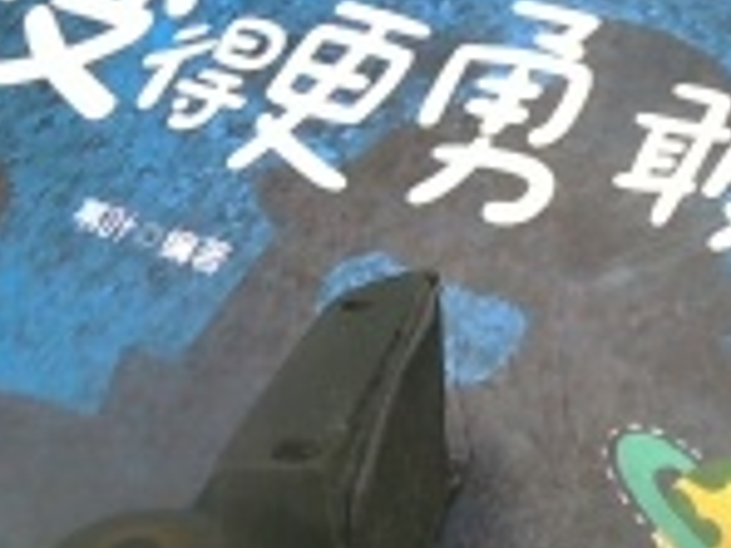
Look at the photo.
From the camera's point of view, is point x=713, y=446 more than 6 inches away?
no
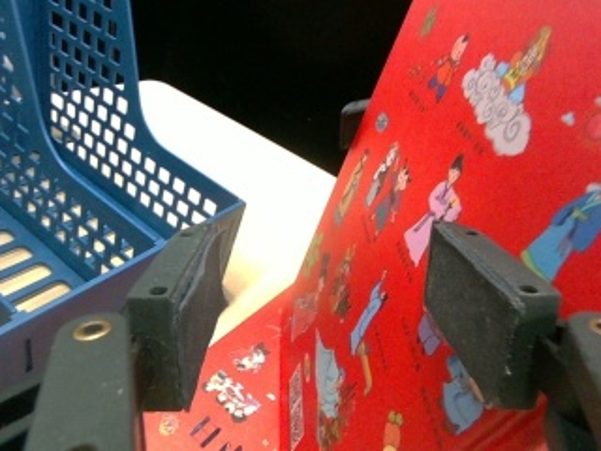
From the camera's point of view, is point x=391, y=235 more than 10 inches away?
no
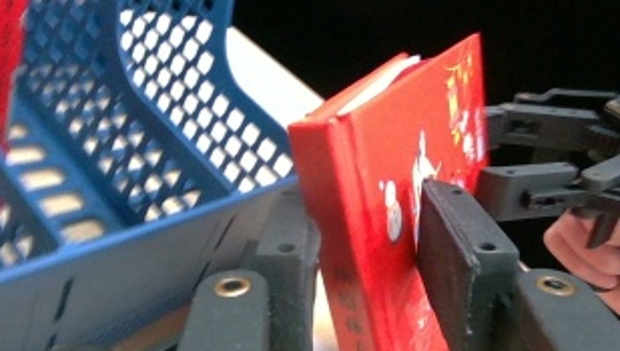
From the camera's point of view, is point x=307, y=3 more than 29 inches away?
yes
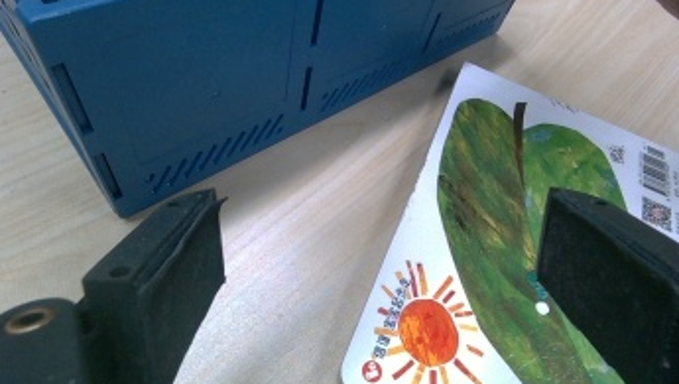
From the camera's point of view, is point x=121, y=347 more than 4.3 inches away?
no
